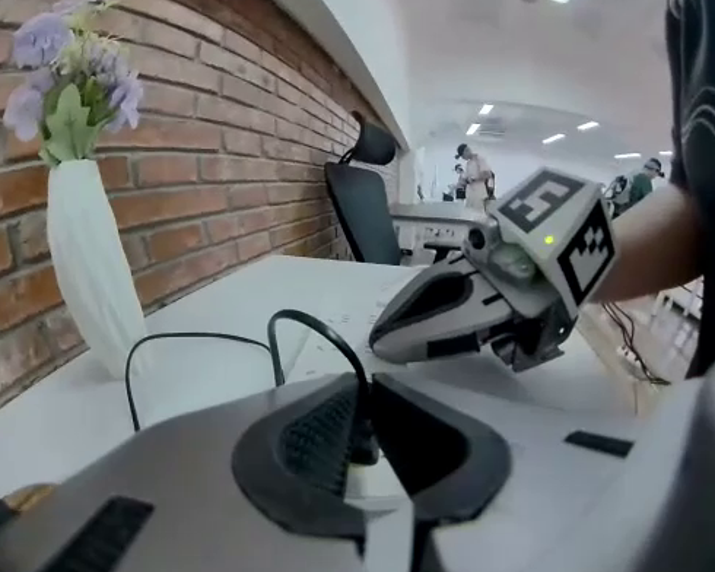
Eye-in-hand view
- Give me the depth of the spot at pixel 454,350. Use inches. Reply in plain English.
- Somewhere near 5.9 in.
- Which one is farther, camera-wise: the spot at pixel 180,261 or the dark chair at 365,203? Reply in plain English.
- Farther: the dark chair at 365,203
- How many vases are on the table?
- One
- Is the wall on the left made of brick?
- Yes, the wall on the left is made of brick.
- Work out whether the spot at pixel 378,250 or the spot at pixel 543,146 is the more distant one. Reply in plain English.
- The more distant is the spot at pixel 543,146.
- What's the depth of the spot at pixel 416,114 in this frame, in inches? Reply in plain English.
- Roughly 87.9 in.
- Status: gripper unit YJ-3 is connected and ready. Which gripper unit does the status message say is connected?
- YJ-3
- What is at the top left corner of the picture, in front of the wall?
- Purple flowers with green leaves
